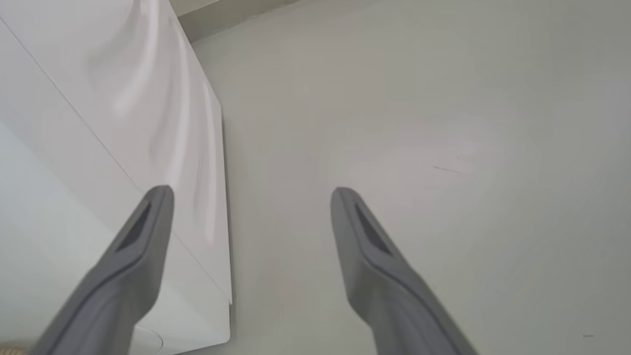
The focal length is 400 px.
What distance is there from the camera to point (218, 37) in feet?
3.200

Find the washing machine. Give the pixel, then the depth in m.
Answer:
(6, 44), 0.189 m

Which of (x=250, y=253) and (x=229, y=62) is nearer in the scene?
(x=250, y=253)

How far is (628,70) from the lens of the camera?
577 millimetres

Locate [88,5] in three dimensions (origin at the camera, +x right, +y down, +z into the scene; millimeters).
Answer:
(-189, -145, 300)

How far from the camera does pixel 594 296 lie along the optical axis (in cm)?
40.3

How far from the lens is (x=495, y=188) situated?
1.644ft

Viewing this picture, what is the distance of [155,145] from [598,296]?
427 mm

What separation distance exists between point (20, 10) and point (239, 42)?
29.50 inches

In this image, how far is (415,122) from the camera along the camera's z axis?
60.5cm

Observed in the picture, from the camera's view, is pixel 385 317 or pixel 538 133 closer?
pixel 385 317

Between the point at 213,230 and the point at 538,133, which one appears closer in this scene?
the point at 213,230

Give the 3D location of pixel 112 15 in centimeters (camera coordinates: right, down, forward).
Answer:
(-19.1, -15.4, 34.4)

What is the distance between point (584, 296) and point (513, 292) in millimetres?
56

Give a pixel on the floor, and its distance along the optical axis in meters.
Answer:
(493, 126), 0.567 meters

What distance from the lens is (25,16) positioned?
212mm

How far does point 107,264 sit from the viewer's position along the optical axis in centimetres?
7.4

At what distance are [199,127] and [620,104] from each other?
0.530 meters

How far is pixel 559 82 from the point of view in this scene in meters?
0.591
